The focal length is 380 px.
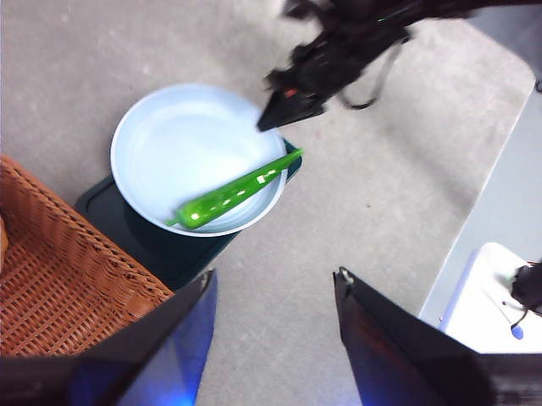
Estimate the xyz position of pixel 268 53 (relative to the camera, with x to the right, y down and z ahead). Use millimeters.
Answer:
(-15, -247, 635)

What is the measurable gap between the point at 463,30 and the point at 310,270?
24.44 inches

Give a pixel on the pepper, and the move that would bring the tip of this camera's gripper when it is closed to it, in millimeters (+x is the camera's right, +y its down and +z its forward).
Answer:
(233, 193), offset (-54, -39, 335)

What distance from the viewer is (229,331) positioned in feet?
1.392

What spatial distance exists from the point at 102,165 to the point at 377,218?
1.205ft

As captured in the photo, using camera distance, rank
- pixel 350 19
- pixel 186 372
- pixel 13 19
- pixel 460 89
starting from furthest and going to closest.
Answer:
pixel 460 89
pixel 13 19
pixel 350 19
pixel 186 372

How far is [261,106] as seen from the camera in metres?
0.579

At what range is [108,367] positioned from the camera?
0.063 metres

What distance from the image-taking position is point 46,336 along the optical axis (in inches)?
14.91

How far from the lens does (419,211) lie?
0.556 meters

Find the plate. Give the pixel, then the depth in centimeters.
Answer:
(179, 136), 51.5 centimeters

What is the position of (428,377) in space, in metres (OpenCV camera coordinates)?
(0.028, 0.032, 0.071)

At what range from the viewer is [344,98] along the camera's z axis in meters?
0.626

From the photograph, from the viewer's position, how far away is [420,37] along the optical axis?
2.418ft

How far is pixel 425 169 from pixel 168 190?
383 mm

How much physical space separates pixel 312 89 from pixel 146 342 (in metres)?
0.363

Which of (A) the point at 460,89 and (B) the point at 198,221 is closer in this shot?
(B) the point at 198,221

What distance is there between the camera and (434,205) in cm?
56.7

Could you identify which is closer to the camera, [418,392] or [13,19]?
[418,392]
